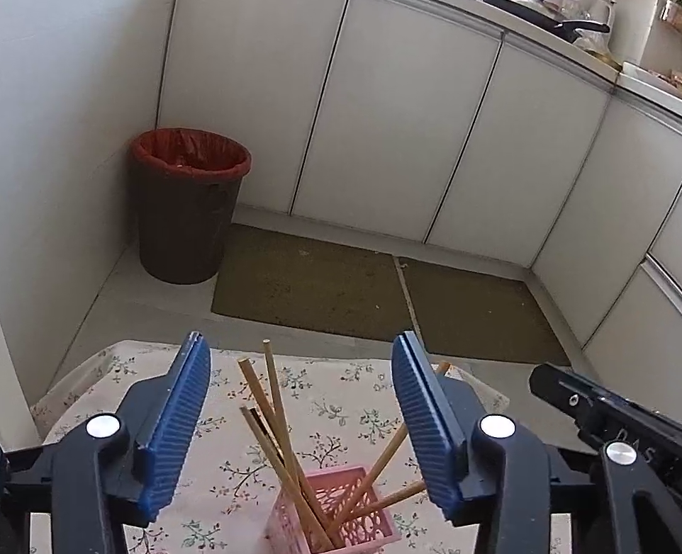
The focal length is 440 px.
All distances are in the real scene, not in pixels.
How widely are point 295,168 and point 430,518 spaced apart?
2.992 ft

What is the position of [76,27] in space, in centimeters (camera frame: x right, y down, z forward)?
(-36.4, -34.2, 45.2)

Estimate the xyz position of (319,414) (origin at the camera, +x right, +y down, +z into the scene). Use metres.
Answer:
(-0.023, 0.157, 0.481)

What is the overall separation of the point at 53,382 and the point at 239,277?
52.1 centimetres

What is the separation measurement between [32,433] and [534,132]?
126.3cm

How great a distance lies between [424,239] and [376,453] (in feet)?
2.952

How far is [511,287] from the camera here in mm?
1394

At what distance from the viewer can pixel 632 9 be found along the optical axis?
1159 millimetres

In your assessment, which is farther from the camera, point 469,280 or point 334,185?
point 469,280

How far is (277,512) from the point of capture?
0.330 meters

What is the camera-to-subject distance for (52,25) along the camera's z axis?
387 millimetres

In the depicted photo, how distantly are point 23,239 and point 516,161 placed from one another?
3.842 feet

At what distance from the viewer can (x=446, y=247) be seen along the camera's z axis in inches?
51.48

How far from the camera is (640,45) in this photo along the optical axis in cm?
115.2

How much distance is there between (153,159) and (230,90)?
12.12 inches

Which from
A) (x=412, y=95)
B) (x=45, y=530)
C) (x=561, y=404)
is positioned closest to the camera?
(x=561, y=404)

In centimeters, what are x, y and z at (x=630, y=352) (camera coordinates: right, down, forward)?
(71.0, 20.0, 89.2)

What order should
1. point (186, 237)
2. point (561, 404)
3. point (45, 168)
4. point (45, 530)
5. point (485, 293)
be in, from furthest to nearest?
1. point (485, 293)
2. point (186, 237)
3. point (45, 168)
4. point (45, 530)
5. point (561, 404)

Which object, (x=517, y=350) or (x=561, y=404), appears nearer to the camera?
(x=561, y=404)

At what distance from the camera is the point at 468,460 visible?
82 millimetres

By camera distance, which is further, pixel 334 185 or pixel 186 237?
pixel 334 185

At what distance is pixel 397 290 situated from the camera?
1.204 meters

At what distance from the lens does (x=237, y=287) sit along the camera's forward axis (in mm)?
1021
